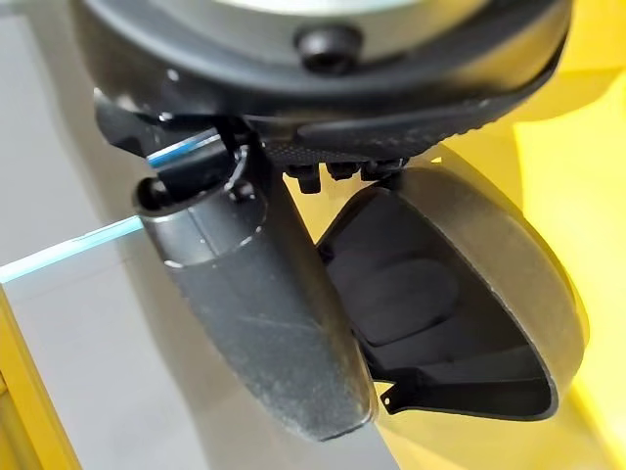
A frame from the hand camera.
1. What is the depth value of the point at [357, 368]? I need it in millimetres.
76 mm
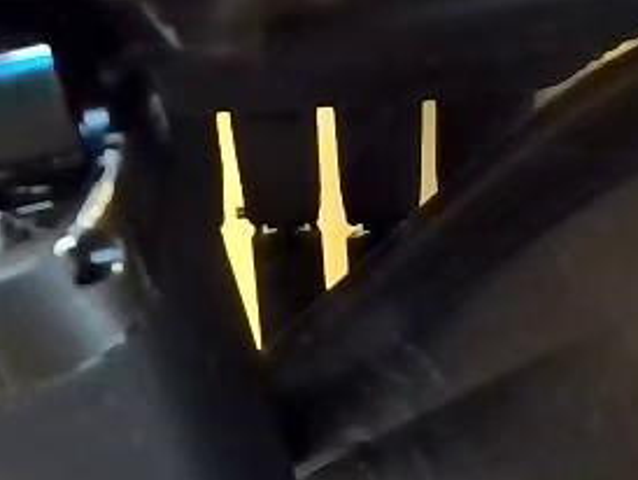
2. What is the depth value of the point at [173, 78]? I need it in millimetres.
61 mm
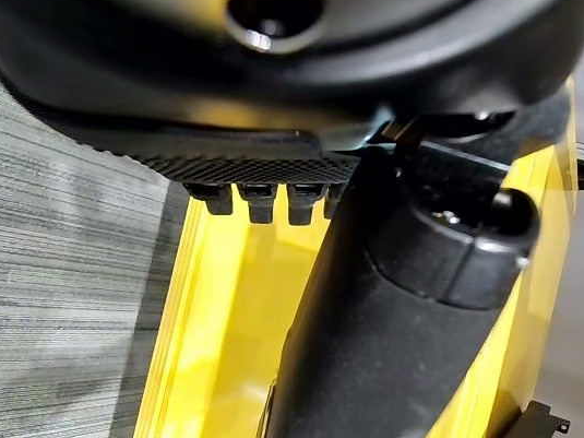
3. What is the depth value of the point at [378, 10]? I need it in millimetres.
42 mm
